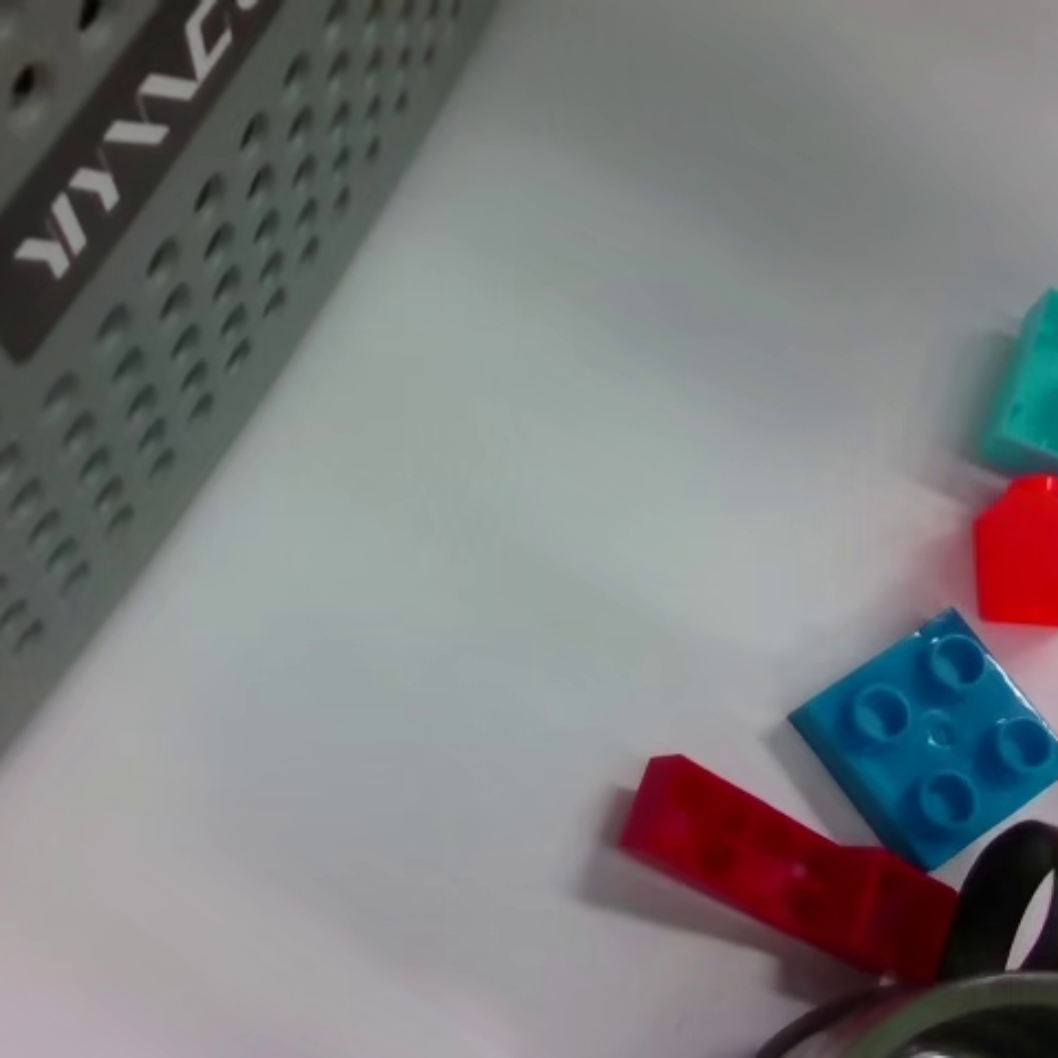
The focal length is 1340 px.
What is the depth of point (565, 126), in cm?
26.0
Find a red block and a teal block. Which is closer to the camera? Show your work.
Red block: pixel (860, 904), depth: about 20.3 cm
Teal block: pixel (1048, 428), depth: about 23.2 cm
Compare the depths: 20.3 < 23.2
Closer: red block
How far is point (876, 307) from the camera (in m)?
0.25
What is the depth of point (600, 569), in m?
0.23
